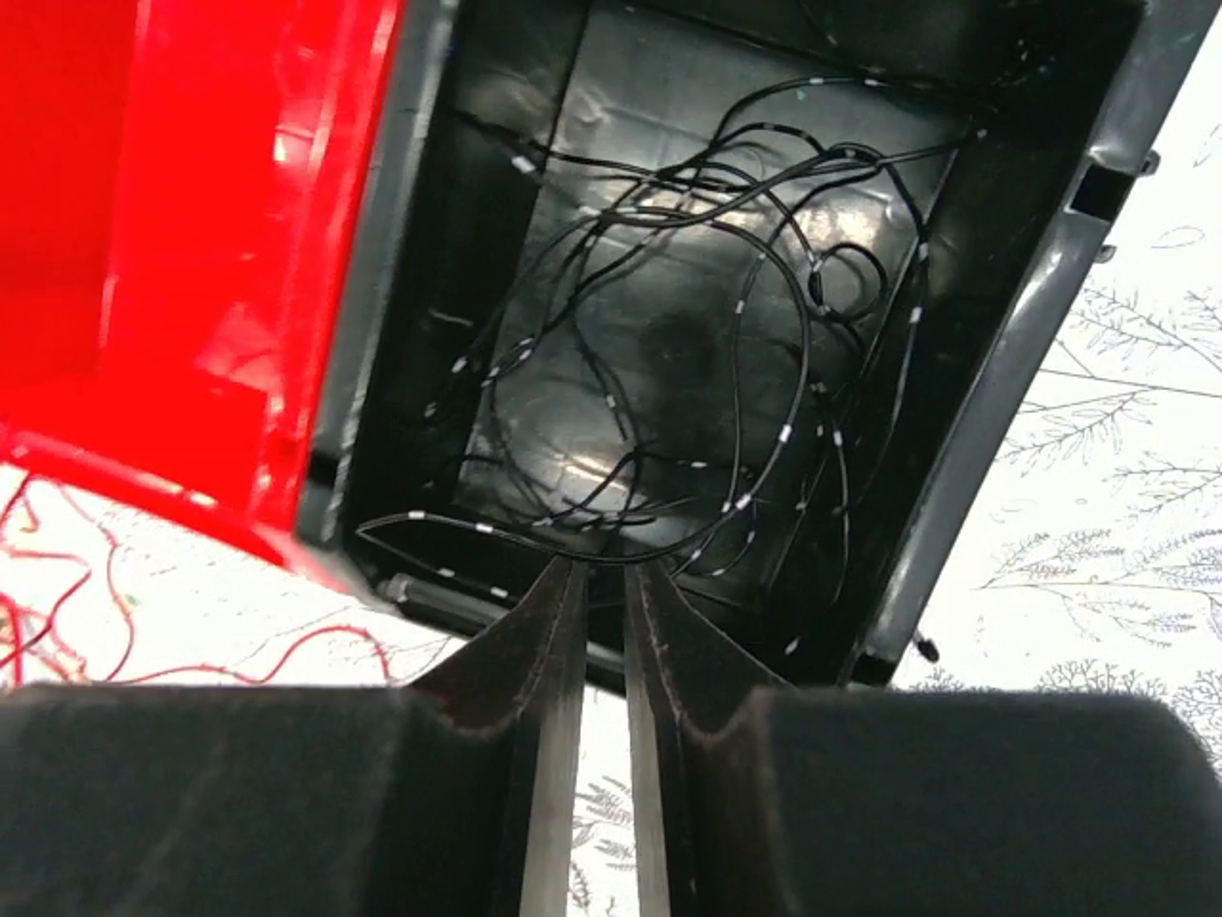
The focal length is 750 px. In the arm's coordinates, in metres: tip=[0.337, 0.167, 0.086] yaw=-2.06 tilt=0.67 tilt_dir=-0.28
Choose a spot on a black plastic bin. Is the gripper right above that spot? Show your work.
Black plastic bin: at (1058, 90)
Going straight down, the gripper lands at: (645, 481)
Error right in the picture ≈ 0.078 m
Error up in the picture ≈ 0.087 m
Picture right, in the arm's axes = (cos(yaw), sin(yaw)) = (cos(-2.06), sin(-2.06)) = (-0.470, -0.883)
Picture up, in the arm's axes = (-sin(yaw), cos(yaw)) = (0.883, -0.470)
Move = error right × picture right + error up × picture up = 0.078 × (-0.470, -0.883) + 0.087 × (0.883, -0.470) = (0.040, -0.110) m
Goal = tip + move = (0.337, 0.167) + (0.040, -0.110) = (0.377, 0.057) m
Distance to move = √(0.040² + (-0.110)²) = 0.117 m
Lined up (within 0.02 m)? 0.117 ≥ 0.02, so no
